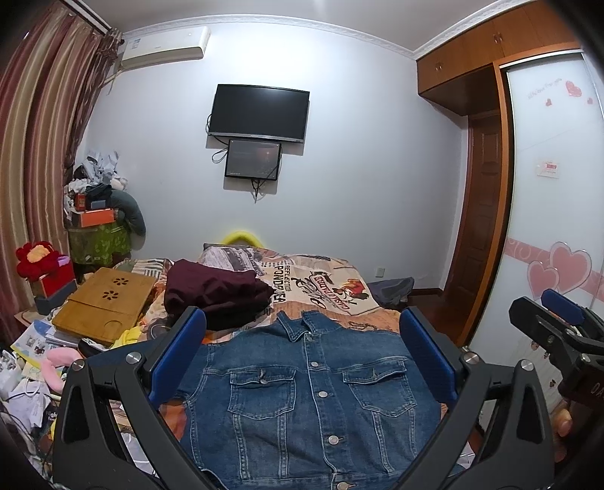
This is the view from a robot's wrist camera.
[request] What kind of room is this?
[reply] It looks like a cluttered bedroom with a bed against a plain wall.
[request] How far back from the lens is the surface at (133,110)? [inches]
[reply] 53.4 in
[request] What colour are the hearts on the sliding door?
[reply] Pink
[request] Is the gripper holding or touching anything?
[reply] The gripper's jaws are open in front of a denim jacket and don't appear to be gripping anything.
[request] what depth is the blue denim jacket near (313,392) at
[inches]
[reply] 13.8 in
[request] What is the depth value of the patterned bedspread near (324,287)? [inches]
[reply] 38.6 in
